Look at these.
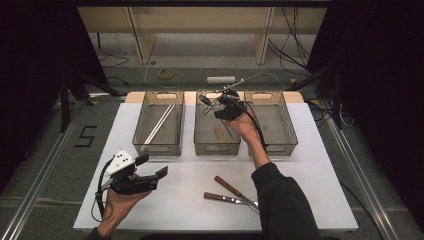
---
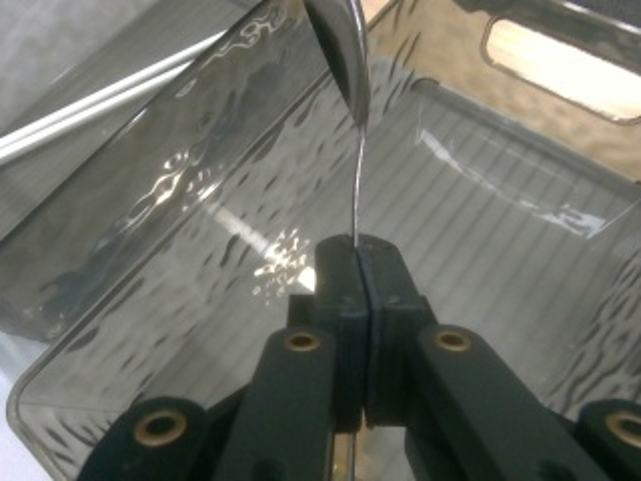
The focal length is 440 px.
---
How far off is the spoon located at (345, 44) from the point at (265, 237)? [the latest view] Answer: 5.6 inches
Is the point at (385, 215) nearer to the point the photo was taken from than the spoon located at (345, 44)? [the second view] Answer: no
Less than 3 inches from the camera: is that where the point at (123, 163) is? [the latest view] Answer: no
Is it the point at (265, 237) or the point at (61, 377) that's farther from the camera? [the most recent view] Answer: the point at (265, 237)
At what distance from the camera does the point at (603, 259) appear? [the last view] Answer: 8.6 inches
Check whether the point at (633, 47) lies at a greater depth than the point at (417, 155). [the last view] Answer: no
